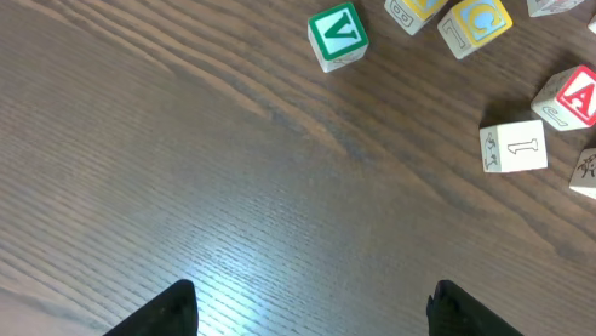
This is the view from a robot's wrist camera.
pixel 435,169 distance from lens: 27.2 cm.
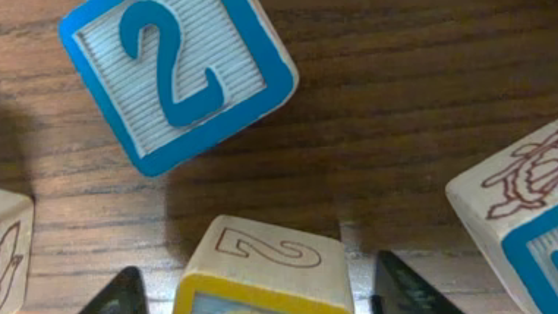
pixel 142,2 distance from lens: 7.0 cm.
